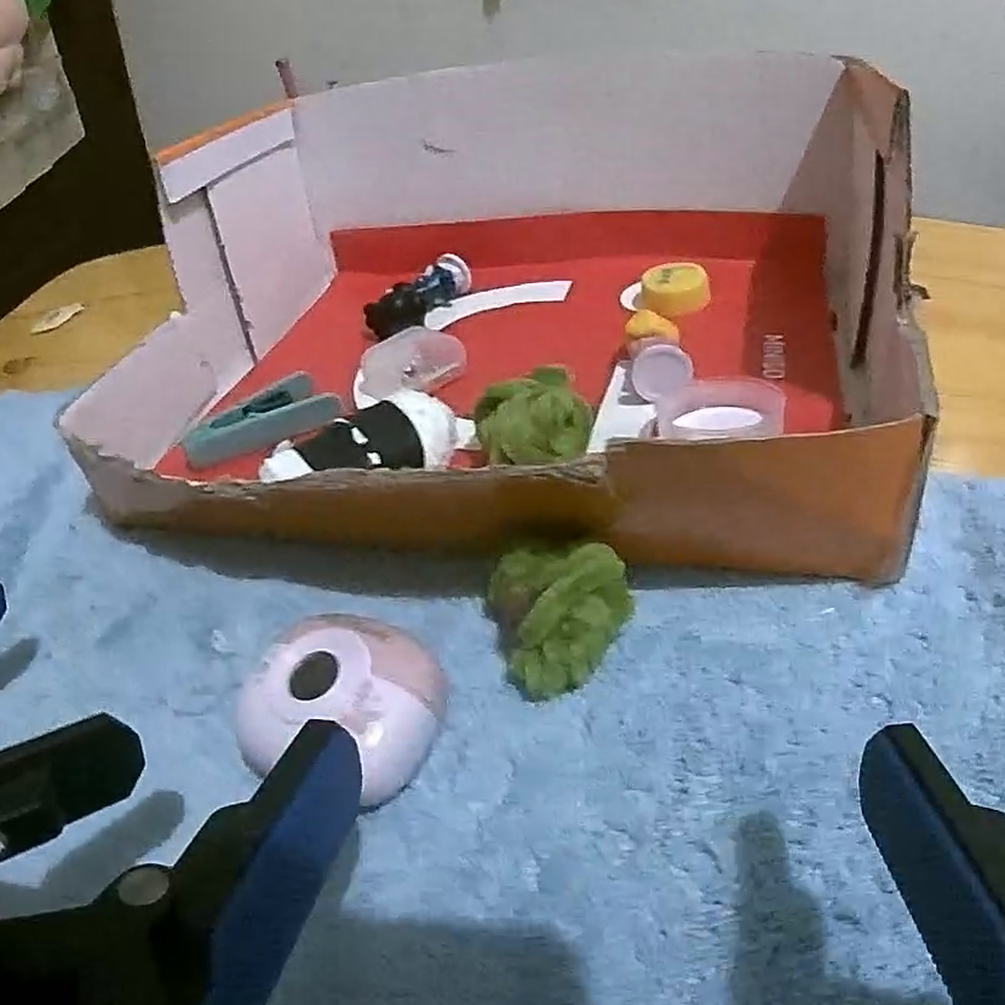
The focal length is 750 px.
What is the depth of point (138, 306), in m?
0.42
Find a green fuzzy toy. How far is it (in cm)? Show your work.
Pixel: (561, 604)
Opposite edges: (544, 546), (585, 680)
Span in the image = sqrt((585 - 544)^2 + (680 - 546)^2) = 140 px
True span: about 3.2 cm
Depth = focal length * true span / span in the image = 750 * 3.2 / 140 = 17.1 cm
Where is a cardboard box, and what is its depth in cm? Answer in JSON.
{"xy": [722, 135], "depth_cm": 29.4}
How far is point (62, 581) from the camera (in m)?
0.21
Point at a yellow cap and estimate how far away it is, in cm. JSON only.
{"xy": [675, 287], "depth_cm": 29.3}
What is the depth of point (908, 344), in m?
0.18
